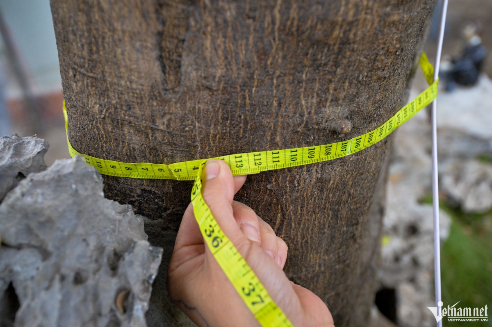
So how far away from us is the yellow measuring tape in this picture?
27.9 cm.
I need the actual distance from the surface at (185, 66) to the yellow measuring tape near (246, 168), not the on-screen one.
6.7 cm.
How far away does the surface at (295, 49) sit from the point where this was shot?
24.8 cm.
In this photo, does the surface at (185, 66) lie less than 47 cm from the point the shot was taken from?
Yes.
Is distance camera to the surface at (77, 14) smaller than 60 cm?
Yes.
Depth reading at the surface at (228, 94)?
25.9 cm.
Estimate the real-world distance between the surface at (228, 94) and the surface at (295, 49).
4.1 cm.
